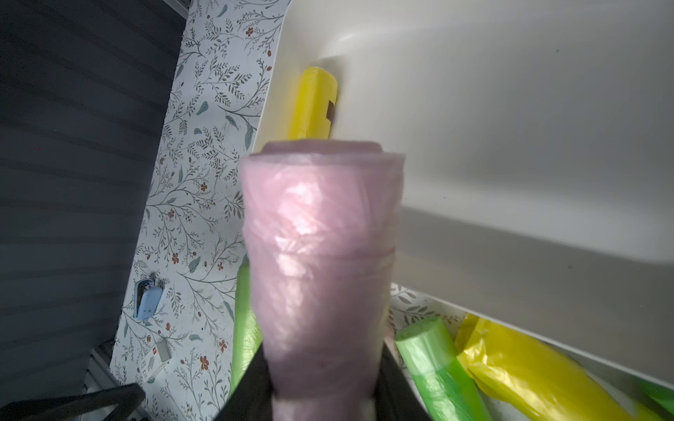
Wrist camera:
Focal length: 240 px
Could you tell me how far apart the surface at column 85, row 405 and the surface at column 108, row 95 really are?
=> About 478 millimeters apart.
Could you estimate how far the surface at column 524, row 110 is from the camera?
=> Its depth is about 206 millimeters.
Check if the surface at column 181, row 348 is closer to camera than the surface at column 85, row 405. Write 1 for yes and 0 for no.
=> 0
How far off is the surface at column 108, row 95 from whoever took this picture?
=> Roughly 436 millimeters from the viewpoint.
